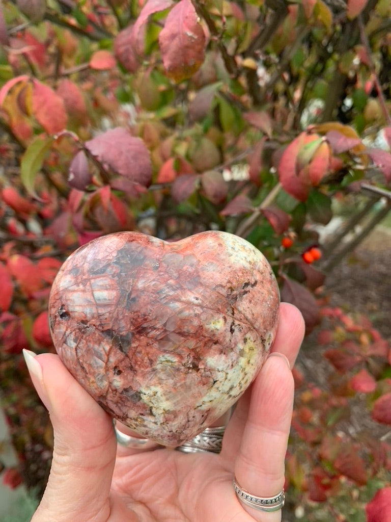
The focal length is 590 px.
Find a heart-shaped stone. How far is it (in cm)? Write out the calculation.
Location: (165, 327)
Endpoints: (52, 330), (276, 323)
Size in pixels = √((276 − 52)² + (330 − 323)²) = 224 px
Real size ≈ 8.4 cm
Distance = focal length × real size / size in pixels = 590 × 8.4 / 224 = 22.1 cm
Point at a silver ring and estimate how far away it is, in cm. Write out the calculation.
Location: (260, 500)
Endpoints: (235, 492), (283, 505)
Size in pixels = √((283 − 235)² + (505 − 492)²) = 50 px
Real size ≈ 2.0 cm
Distance = focal length × real size / size in pixels = 590 × 2.0 / 50 = 23.6 cm
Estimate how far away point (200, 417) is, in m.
0.226
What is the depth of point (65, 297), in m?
0.223
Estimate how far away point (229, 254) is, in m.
0.230
